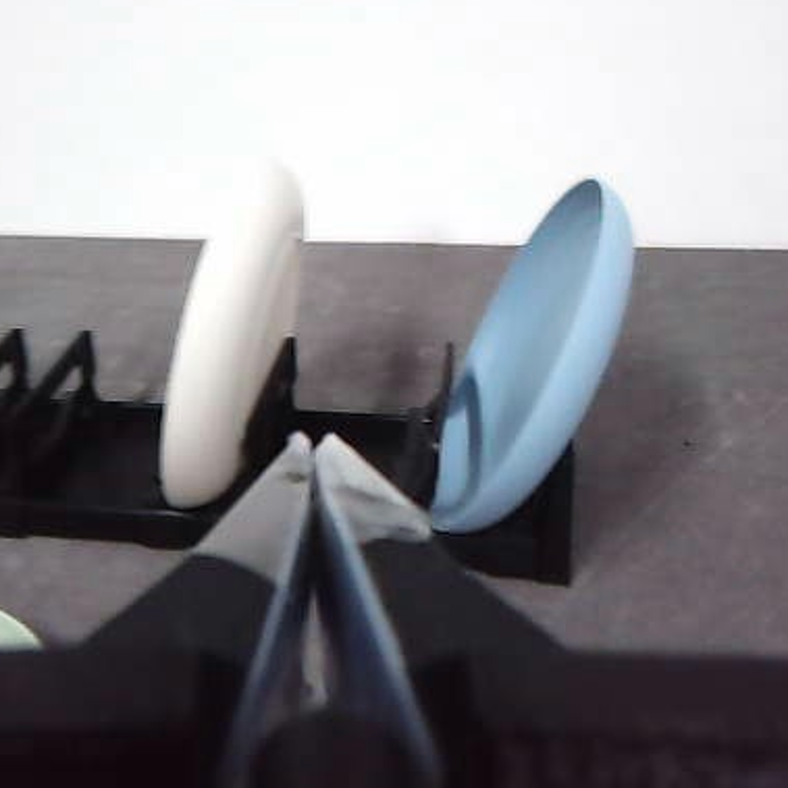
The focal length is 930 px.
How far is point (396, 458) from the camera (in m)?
0.551
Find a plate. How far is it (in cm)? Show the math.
Position in the image: (495, 470)
Edge pixels: (460, 531), (612, 189)
Apparent size = √((612 - 460)² + (531 - 189)²) = 374 px
Real size ≈ 17.3 cm
Depth = focal length × real size / apparent size = 930 × 17.3 / 374 = 43.0 cm
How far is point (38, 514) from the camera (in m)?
0.513
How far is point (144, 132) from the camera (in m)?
0.834
